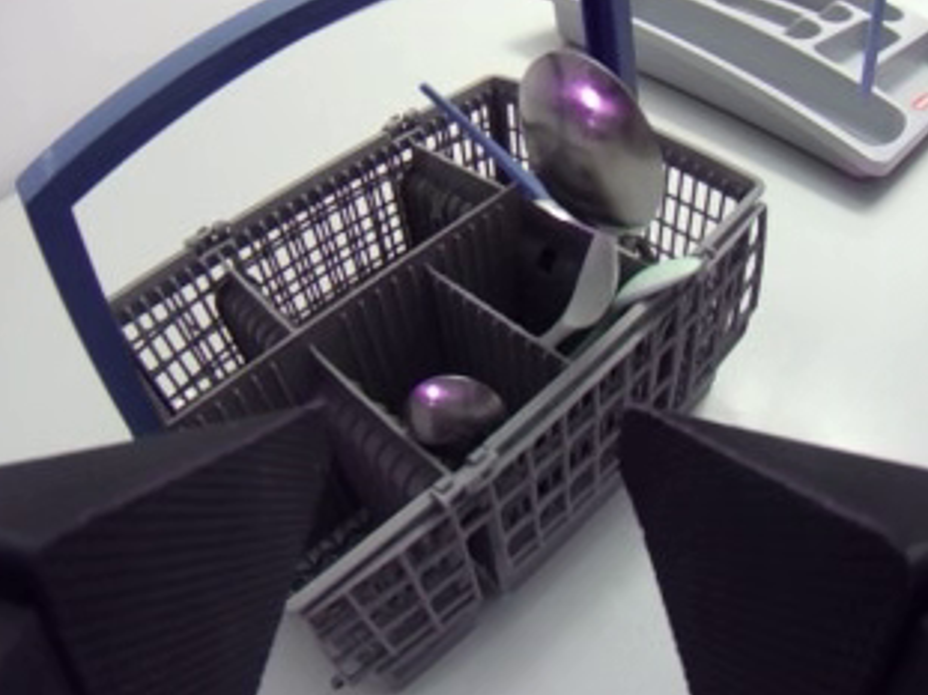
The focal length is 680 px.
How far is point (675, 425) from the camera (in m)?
0.09
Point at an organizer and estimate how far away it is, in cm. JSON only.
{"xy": [389, 281], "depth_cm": 23.2}
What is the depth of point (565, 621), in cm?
23.7
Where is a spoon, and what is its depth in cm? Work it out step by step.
Location: (455, 407)
Edge pixels: (407, 410), (505, 410)
Size in pixels = 505 - 407 = 98 px
Physical size ≈ 2.7 cm
Distance from the camera = focal length * physical size / size in pixels = 680 * 2.7 / 98 = 18.7 cm
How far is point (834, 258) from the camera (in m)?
0.37
